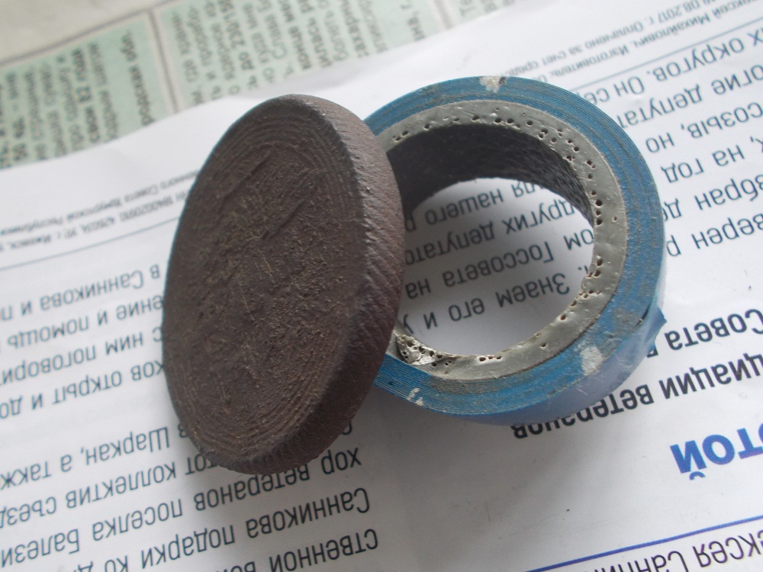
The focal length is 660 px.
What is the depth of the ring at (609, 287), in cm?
8.4
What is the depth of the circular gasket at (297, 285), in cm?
8.5
